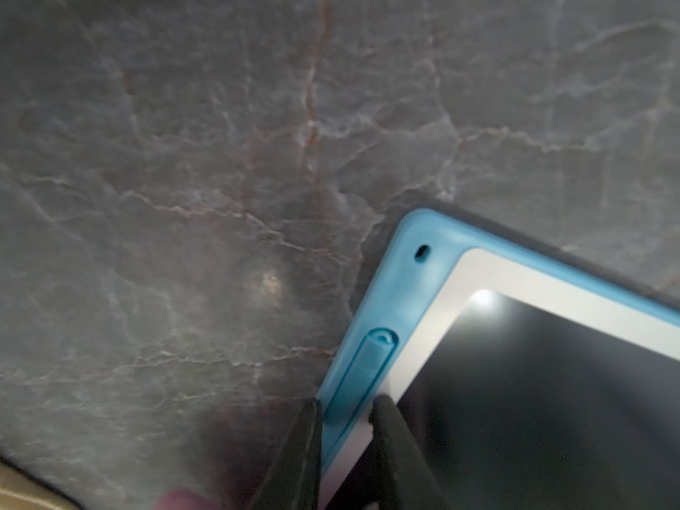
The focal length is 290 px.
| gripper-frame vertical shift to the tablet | 1.0 centimetres up |
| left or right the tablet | Right |
